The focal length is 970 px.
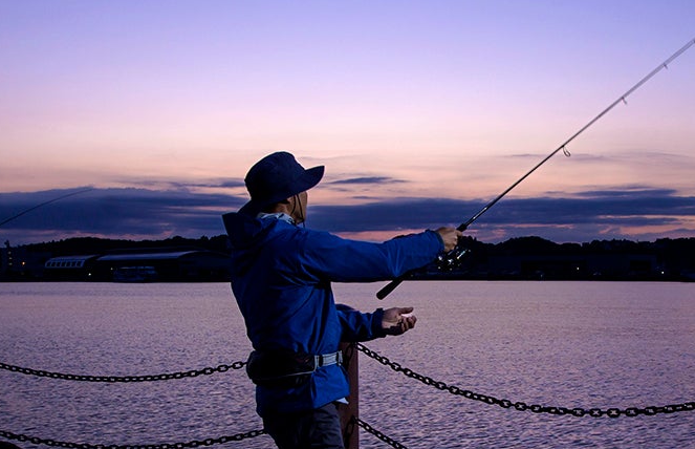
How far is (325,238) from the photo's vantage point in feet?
13.9

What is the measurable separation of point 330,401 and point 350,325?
0.51m

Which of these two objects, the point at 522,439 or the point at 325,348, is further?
the point at 522,439

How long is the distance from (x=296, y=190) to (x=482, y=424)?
1855cm

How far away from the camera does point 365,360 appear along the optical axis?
1747 inches

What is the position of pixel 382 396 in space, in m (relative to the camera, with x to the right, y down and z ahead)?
(1.06, 4.82, 27.65)

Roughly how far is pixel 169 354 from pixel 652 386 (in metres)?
22.2

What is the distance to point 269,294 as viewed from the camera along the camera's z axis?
438 centimetres

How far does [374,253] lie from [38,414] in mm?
22434

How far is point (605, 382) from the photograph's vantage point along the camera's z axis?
32051 mm

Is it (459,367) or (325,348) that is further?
(459,367)

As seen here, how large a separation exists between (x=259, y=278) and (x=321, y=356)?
0.44 meters

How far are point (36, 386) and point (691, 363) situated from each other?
2395 cm

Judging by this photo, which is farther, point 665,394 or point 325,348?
point 665,394

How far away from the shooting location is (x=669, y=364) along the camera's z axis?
123 feet

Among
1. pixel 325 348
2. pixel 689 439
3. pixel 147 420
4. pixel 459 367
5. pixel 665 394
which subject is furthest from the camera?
pixel 459 367

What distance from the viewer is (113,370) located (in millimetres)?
38145

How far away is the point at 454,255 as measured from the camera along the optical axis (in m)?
5.13

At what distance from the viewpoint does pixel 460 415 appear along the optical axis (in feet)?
77.2

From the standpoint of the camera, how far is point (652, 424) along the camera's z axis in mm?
22027

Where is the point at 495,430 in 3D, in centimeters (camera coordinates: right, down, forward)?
(329, 457, 2135)

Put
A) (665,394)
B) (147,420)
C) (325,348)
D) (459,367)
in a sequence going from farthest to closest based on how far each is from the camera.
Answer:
(459,367), (665,394), (147,420), (325,348)

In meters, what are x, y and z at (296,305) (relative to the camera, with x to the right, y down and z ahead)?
(-0.21, 0.36, 4.37)
